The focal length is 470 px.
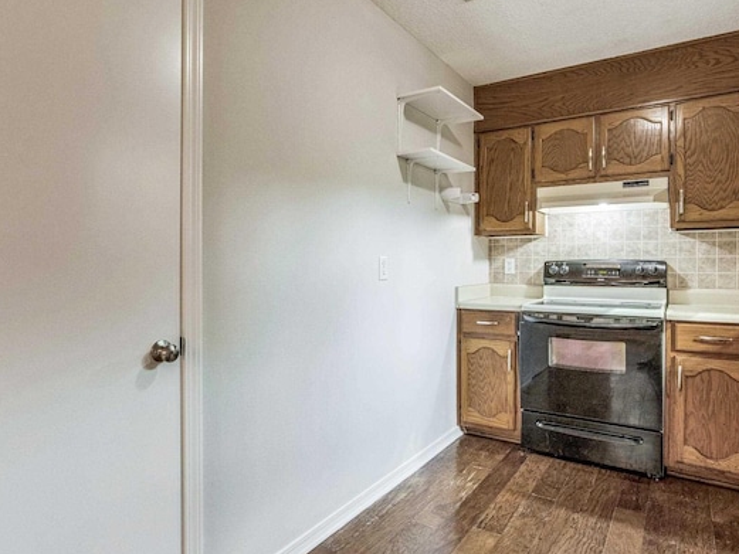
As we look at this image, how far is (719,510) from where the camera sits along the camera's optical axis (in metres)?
2.21

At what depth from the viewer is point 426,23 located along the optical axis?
8.10 feet

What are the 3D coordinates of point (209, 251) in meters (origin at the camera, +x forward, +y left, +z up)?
(1.49, 0.51, 0.08)

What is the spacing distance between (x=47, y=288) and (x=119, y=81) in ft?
1.85

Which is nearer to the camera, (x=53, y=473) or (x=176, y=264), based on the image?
(x=53, y=473)

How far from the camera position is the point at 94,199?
1183mm

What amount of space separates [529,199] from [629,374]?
4.17 ft

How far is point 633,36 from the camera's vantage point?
2611 millimetres

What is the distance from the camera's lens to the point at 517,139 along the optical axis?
3223mm

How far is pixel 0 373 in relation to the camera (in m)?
1.04

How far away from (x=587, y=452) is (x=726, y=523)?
69cm

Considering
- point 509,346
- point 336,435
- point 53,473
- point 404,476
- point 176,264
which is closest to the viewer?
point 53,473

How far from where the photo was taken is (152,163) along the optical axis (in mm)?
1312

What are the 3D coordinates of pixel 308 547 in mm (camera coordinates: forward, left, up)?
(1897, 244, -1084)

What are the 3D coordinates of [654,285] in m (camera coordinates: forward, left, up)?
(2.95, -1.79, -0.05)

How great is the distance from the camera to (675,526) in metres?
2.08

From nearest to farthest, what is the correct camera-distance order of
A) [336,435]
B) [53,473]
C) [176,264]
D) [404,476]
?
[53,473] < [176,264] < [336,435] < [404,476]

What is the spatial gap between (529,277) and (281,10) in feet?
8.26

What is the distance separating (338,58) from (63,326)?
153cm

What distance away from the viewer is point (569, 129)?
3053mm

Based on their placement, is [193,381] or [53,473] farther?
[193,381]

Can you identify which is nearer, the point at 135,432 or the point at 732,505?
the point at 135,432

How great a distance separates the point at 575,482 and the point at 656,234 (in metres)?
1.66
